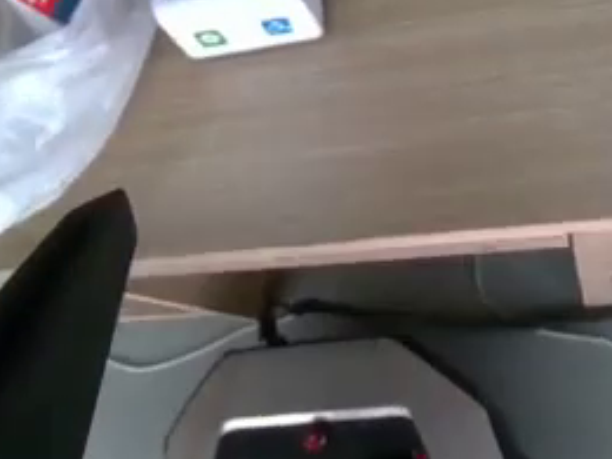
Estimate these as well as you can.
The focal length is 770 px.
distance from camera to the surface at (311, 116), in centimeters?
It's about 48.3 cm away.
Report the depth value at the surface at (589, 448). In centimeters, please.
104.3 cm, roughly.
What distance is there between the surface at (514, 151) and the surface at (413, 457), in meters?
0.618 m or so.
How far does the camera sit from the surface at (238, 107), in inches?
Its depth is about 19.8 in.
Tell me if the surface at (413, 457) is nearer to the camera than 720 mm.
No.
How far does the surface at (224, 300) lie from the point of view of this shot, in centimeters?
The depth is 113.1 cm.
